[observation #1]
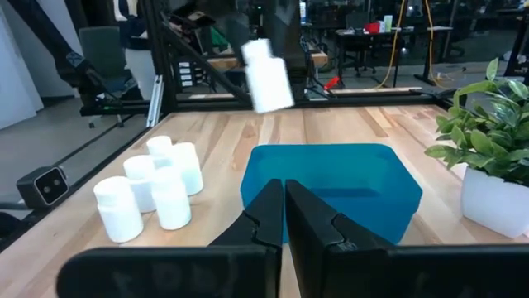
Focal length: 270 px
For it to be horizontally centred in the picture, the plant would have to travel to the left.
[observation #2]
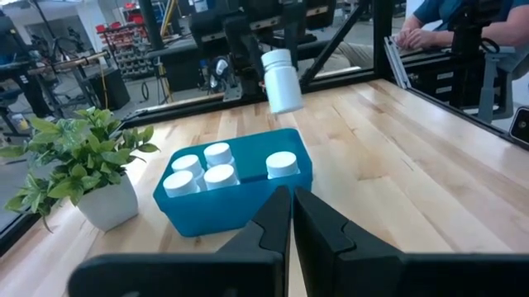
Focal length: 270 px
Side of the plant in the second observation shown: left.
